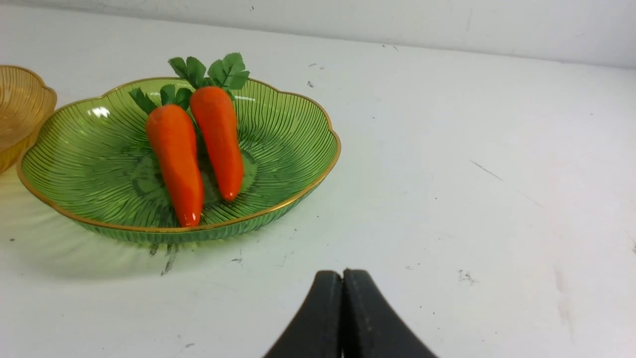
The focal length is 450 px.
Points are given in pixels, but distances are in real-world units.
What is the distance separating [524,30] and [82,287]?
0.694 metres

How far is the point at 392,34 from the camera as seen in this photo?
2.420ft

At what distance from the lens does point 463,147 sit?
0.476 meters

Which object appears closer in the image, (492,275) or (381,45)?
(492,275)

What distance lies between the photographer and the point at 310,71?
625 mm

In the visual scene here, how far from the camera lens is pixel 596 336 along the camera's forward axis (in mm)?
290

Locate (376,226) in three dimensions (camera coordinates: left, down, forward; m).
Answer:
(-0.040, 0.032, 0.363)

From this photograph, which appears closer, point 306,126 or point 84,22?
point 306,126

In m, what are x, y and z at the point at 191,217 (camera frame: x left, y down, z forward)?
(0.101, 0.023, 0.335)

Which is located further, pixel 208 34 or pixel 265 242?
pixel 208 34

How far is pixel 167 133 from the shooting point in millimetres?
383

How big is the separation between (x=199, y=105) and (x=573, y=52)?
1.976ft

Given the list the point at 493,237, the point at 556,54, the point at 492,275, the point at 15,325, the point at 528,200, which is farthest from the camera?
the point at 556,54

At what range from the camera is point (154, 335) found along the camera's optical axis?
0.885 ft

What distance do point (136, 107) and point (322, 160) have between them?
0.205 m

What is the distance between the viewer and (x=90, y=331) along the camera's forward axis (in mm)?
269

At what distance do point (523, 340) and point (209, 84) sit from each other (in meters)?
0.369

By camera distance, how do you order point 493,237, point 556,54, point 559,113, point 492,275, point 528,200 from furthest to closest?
point 556,54 > point 559,113 > point 528,200 > point 493,237 > point 492,275

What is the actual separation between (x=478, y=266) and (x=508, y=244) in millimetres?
40

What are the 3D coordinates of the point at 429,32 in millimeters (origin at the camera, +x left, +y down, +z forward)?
(-163, -249, 727)

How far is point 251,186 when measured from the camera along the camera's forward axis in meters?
0.392

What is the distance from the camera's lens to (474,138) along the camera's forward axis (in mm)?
494

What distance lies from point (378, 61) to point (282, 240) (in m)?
0.411
